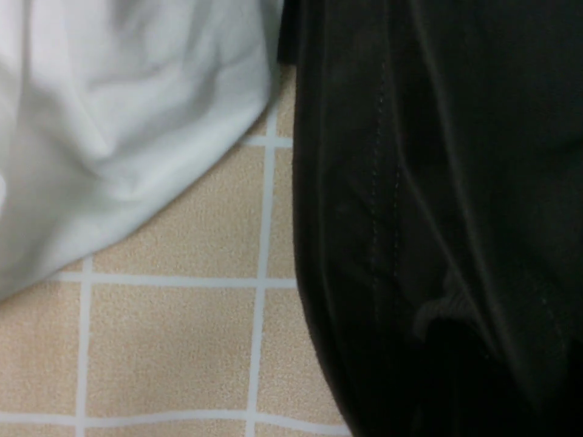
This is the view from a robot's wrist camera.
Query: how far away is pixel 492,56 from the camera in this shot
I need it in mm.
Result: Estimated at 143 millimetres.
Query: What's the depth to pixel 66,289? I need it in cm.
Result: About 14.6 centimetres.
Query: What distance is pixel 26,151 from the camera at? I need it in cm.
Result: 11.7 centimetres, roughly.
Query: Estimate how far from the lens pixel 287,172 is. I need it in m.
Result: Somewhere near 0.145 metres.
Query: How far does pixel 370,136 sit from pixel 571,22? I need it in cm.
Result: Somewhere around 5.9 centimetres.
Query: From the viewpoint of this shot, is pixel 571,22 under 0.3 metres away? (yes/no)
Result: yes
